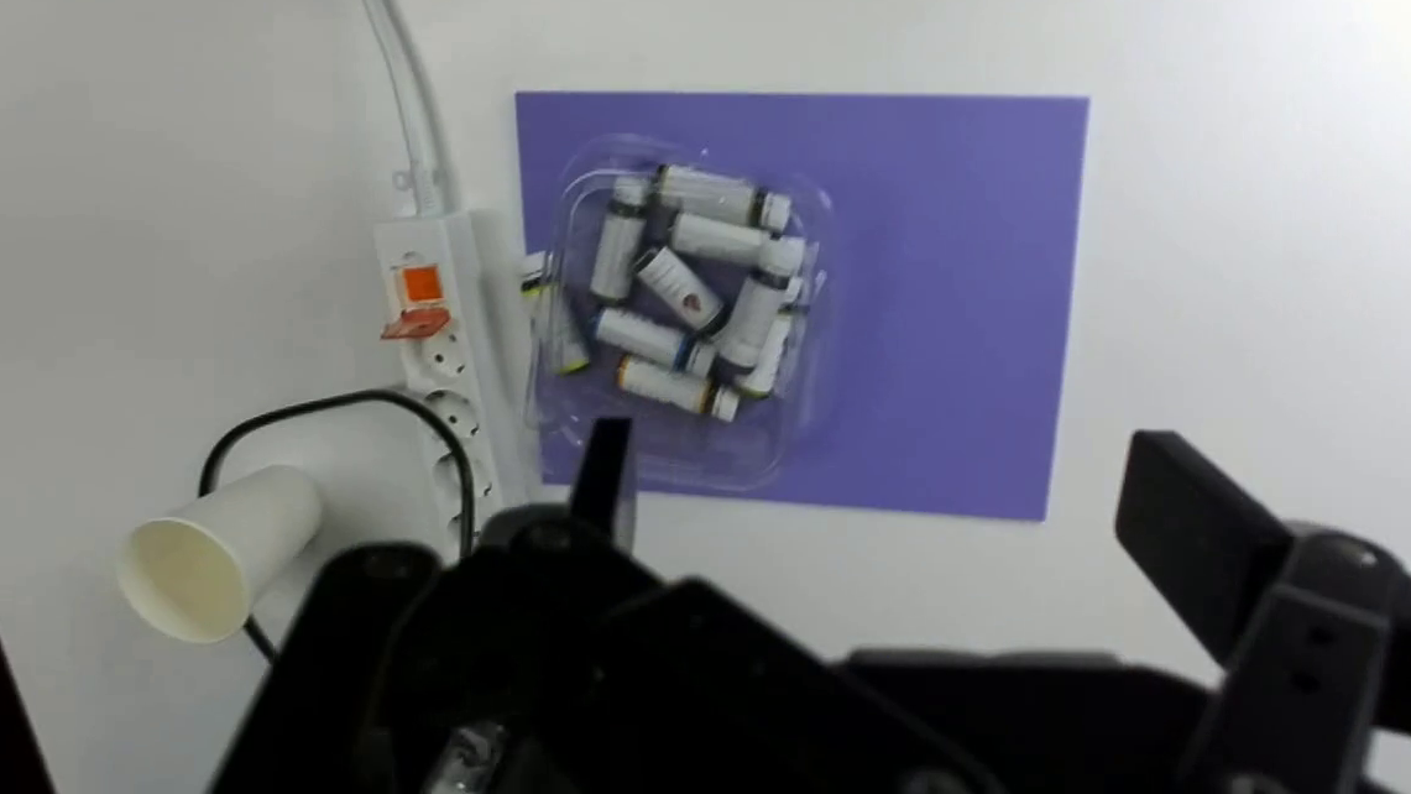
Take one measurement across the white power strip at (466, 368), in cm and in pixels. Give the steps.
True span ≈ 5.9 cm
Edges: (406, 380), (502, 362)
Apparent span = √((502 - 406)² + (380 - 362)²) = 98 px
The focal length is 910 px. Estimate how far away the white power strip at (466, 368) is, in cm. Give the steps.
Distance = focal length · true span / apparent span = 910 · 5.9 / 98 = 54.8 cm
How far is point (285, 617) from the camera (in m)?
0.69
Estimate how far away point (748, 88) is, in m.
0.52
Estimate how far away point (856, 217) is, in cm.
53.0
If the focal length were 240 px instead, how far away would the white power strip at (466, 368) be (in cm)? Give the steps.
Distance = focal length · true span / apparent span = 240 · 5.9 / 98 = 14.4 cm
